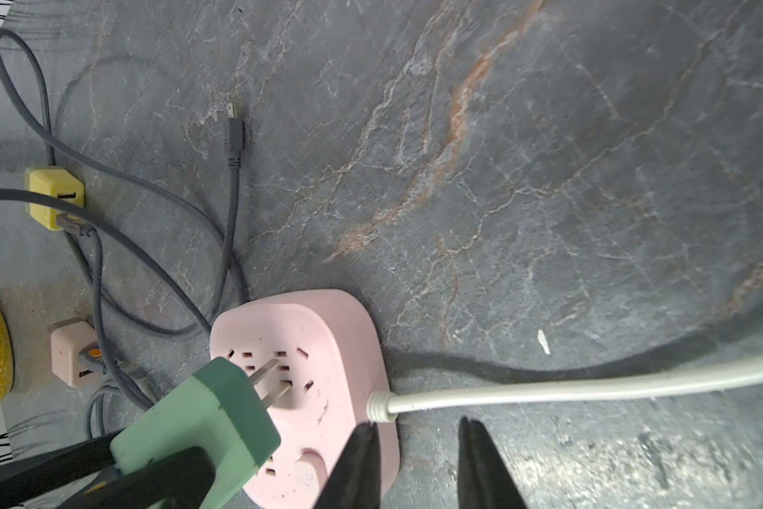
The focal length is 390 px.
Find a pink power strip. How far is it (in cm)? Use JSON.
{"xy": [302, 328], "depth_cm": 17.2}
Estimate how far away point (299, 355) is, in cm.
17.4
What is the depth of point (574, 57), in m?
0.134
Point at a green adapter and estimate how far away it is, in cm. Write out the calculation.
Pixel: (212, 414)
Edge pixels: (171, 391), (249, 479)
Size in pixels = sqrt((249 - 171)^2 + (479 - 391)^2) = 118 px
Physical size ≈ 4.3 cm
Depth = focal length * physical size / size in pixels = 390 * 4.3 / 118 = 14.2 cm
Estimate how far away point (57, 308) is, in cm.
40.2
